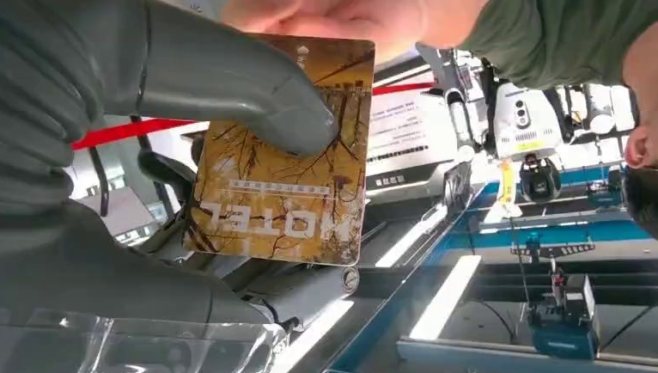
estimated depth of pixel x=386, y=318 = 9 ft
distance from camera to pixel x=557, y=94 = 6 ft
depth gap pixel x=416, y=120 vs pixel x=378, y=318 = 14 ft
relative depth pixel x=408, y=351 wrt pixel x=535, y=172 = 2 ft
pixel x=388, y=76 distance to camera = 21 ft
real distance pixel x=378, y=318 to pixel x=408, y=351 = 1 ft
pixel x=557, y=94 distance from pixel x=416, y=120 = 17 ft
